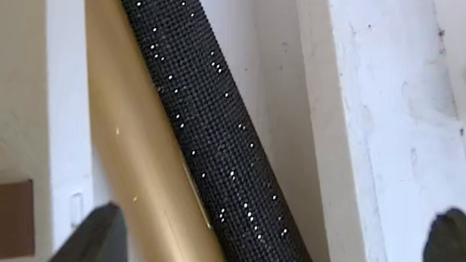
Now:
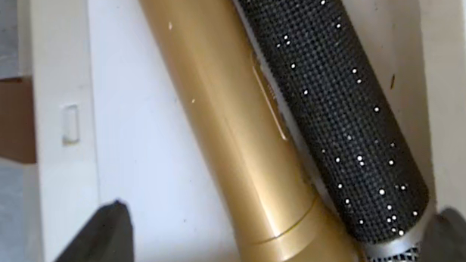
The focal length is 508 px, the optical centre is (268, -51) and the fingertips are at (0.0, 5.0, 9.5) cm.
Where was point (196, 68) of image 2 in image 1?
[138, 168]
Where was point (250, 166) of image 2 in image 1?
[179, 256]
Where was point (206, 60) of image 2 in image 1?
[145, 161]
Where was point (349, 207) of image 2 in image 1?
out of view
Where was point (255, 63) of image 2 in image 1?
[181, 161]
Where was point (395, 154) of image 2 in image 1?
[288, 233]
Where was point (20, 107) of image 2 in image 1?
[9, 207]
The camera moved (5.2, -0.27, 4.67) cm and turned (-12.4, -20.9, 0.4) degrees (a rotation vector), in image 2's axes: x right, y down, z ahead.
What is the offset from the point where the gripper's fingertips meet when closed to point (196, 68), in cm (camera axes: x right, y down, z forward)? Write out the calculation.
Match in image 1: (138, 168)
Lens distortion: small
With the camera's turn undone = (138, 168) rotated by (12.4, 20.9, -0.4) degrees = (330, 43)
Parallax in x = 330 − 196 = 134 px
Pixels from centre = 330 − 268 = 62 px
Depth = (focal length × move right − pixels from centre × move ahead) / parallax = (508 × 5.2 − 62 × 4.67) / 134 = (2641.6 − 289.54) / 134 = 2352.06 / 134 = 17.6 cm
Right of the camera ≈ -2.5 cm
Down from the camera ≈ 3.8 cm
Offset = (right, down, depth) − fingertips = (-2.5, 3.8, 17.6) − (0.0, 5.0, 9.5) = (-2.5, -1.2, 8.1) cm
Between the fingers? no
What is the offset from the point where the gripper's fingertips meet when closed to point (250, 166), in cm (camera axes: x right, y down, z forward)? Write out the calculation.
Match in image 1: (179, 256)
Lens distortion: small
With the camera's turn undone = (179, 256) rotated by (12.4, 20.9, -0.4) degrees = (368, 122)
Parallax in x = 368 − 250 = 118 px
Pixels from centre = 368 − 268 = 100 px
Depth = (focal length × move right − pixels from centre × move ahead) / parallax = (508 × 5.2 − 100 × 4.67) / 118 = (2641.6 − 467) / 118 = 2174.6 / 118 = 18.4 cm
Right of the camera ≈ -0.7 cm
Down from the camera ≈ 7.4 cm
Offset = (right, down, depth) − fingertips = (-0.7, 7.4, 18.4) − (0.0, 5.0, 9.5) = (-0.7, 2.4, 8.9) cm
Between the fingers? no
